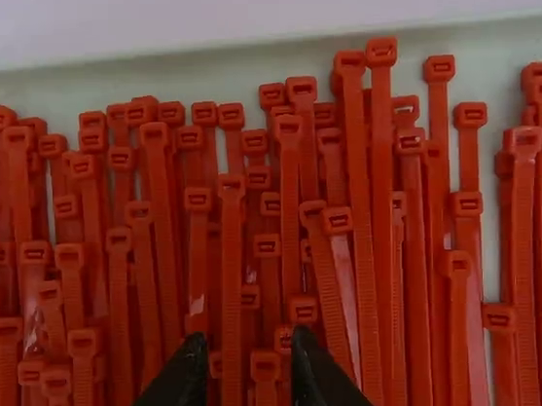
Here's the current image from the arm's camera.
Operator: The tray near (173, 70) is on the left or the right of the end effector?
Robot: left
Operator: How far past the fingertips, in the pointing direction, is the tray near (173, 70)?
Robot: It's 77 millimeters.
